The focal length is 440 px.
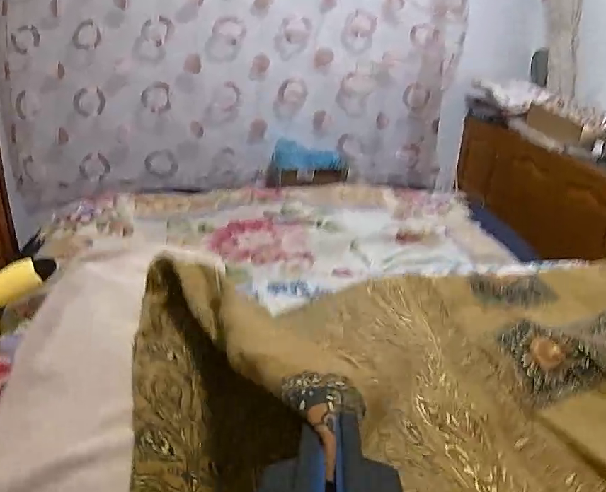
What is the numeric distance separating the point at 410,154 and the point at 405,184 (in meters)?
0.17

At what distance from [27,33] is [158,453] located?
2.10 metres

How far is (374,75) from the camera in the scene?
2.03 m

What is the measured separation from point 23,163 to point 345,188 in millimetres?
1548

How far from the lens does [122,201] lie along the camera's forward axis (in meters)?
1.28

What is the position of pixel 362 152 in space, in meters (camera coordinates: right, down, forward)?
(0.299, -0.485, 2.182)

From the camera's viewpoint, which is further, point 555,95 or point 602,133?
point 555,95

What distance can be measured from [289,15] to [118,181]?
1.11 m

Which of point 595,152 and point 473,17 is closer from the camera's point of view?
point 595,152

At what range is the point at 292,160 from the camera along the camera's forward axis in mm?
2038

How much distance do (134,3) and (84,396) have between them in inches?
76.73

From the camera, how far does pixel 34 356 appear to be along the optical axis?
25.4cm

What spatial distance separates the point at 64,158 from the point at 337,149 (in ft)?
4.41

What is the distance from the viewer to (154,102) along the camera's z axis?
72.99 inches

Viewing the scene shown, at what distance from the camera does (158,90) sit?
1.84 meters

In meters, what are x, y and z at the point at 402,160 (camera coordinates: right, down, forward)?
(0.517, -0.465, 2.237)

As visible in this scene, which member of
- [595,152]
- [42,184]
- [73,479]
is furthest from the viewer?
[42,184]

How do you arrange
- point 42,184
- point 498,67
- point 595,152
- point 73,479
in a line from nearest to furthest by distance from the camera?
point 73,479 < point 595,152 < point 42,184 < point 498,67

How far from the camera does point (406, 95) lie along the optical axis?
209.5 centimetres

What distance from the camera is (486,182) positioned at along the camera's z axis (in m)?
2.13

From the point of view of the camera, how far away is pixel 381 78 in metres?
2.04

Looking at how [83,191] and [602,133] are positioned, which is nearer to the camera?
[602,133]

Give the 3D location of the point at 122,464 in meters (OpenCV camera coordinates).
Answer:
(-0.096, 0.108, 0.189)
